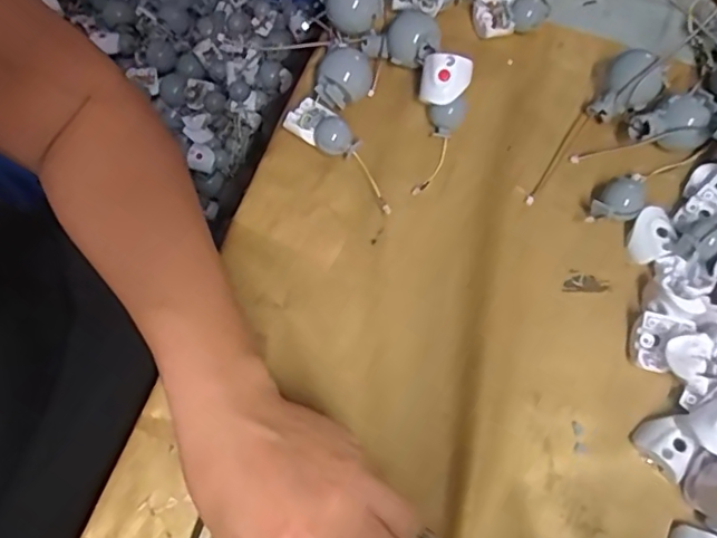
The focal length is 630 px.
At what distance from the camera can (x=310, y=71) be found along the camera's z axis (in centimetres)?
46.3

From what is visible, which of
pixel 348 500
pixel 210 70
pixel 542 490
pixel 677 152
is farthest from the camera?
pixel 210 70

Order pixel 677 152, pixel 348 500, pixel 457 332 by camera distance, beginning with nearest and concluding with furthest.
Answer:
pixel 348 500
pixel 457 332
pixel 677 152

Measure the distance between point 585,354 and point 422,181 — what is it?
149 millimetres

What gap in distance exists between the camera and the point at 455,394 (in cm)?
36.7

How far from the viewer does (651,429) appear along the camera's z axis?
350mm

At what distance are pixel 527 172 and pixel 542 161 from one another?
0.045 feet

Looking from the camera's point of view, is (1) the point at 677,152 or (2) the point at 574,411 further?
(1) the point at 677,152

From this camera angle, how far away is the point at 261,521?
256mm

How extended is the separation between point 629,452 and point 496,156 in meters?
0.198

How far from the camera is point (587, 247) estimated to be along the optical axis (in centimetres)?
40.1

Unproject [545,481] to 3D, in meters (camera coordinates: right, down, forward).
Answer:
(0.102, 0.116, 0.346)

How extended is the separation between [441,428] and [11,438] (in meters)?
0.286

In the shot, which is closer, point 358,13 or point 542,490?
point 542,490

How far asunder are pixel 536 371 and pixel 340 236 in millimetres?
145

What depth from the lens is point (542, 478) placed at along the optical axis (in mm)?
347

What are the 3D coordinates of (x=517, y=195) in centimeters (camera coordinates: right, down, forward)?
(10.3, -4.7, 40.9)

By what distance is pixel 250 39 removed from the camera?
814 millimetres

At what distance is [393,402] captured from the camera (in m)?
0.367

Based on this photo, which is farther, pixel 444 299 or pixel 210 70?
pixel 210 70

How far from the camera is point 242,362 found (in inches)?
11.69

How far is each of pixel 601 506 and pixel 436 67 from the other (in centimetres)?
28.2

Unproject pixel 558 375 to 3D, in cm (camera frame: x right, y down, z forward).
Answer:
(11.6, 6.2, 36.9)
